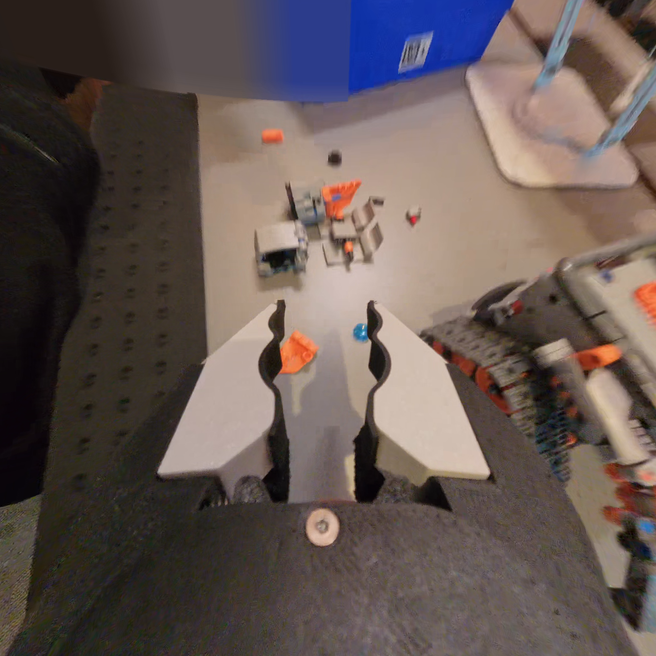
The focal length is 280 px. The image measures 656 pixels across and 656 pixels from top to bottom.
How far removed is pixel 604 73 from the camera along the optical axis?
0.425 meters

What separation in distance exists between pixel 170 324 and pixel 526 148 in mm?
435

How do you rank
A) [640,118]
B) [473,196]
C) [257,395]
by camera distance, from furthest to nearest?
1. [640,118]
2. [473,196]
3. [257,395]

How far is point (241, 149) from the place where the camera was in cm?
31.7

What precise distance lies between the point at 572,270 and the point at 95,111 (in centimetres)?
43.6

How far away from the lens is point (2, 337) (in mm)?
173

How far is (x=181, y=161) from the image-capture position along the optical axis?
0.921 feet

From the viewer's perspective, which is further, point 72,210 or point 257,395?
point 72,210

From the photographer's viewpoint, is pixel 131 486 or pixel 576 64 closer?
pixel 131 486

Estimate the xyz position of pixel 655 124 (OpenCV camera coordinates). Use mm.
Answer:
(439, -272, 386)

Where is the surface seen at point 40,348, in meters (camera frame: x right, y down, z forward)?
(-0.203, 0.015, 0.199)

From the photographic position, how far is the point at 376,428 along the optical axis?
0.234 feet

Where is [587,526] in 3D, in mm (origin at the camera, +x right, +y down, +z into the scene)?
(183, 140, 199)

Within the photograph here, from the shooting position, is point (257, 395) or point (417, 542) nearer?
point (417, 542)

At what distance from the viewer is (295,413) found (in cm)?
21.4

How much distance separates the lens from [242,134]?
0.326 m

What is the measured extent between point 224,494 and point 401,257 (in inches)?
10.07

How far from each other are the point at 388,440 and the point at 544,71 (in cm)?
54.7

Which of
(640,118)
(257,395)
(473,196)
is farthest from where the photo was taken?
(640,118)

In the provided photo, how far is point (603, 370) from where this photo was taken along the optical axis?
0.418ft

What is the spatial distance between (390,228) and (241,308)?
16.8 centimetres

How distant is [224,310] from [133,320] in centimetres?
6.5

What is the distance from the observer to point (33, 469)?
22.7 centimetres
